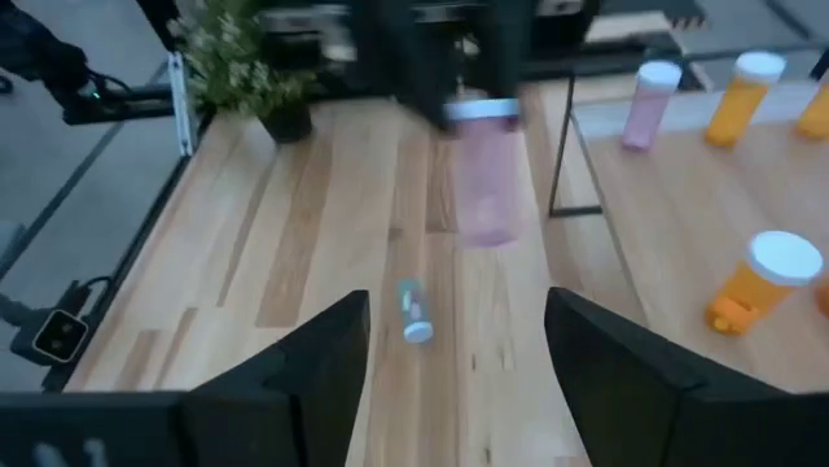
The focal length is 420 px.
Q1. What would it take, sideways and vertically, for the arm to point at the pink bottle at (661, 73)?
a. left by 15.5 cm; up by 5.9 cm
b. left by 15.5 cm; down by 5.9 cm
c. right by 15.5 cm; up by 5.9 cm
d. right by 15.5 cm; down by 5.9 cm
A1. c

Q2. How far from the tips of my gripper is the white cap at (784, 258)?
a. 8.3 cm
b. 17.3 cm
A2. b

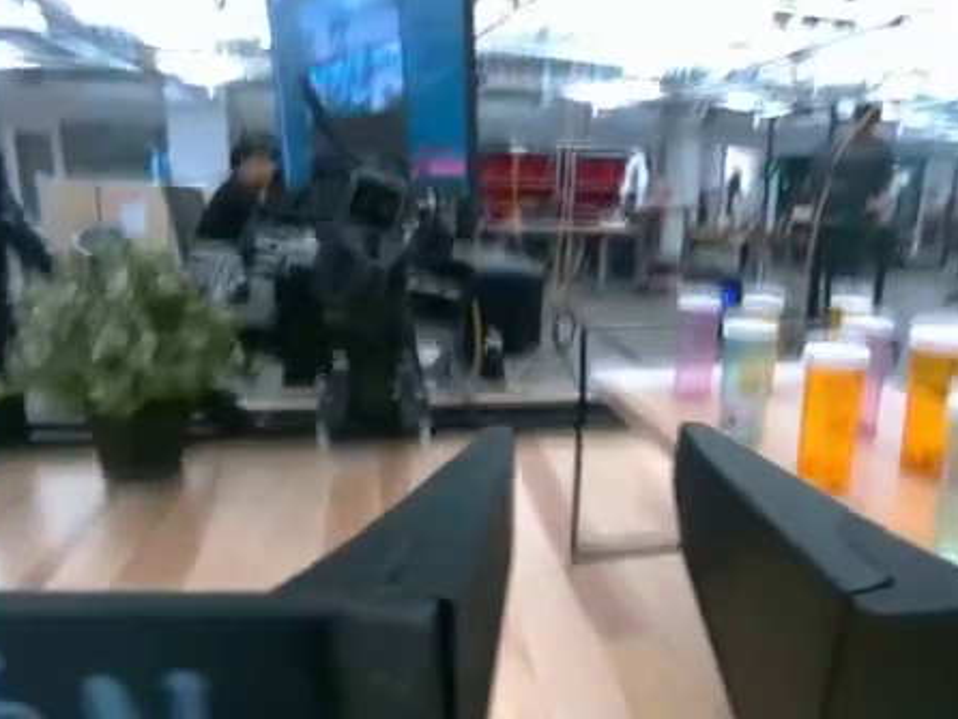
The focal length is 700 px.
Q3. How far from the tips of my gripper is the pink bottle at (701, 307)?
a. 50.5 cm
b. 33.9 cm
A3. b

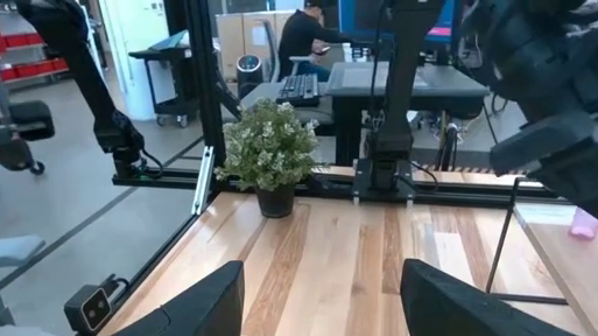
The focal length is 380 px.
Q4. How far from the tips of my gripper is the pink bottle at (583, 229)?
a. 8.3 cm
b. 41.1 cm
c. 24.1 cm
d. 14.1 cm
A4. b

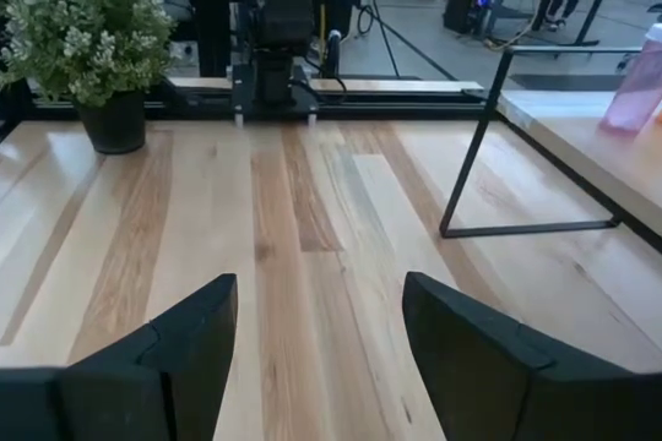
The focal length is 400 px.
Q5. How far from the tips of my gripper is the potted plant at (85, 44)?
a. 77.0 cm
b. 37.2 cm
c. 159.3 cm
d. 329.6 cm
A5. b

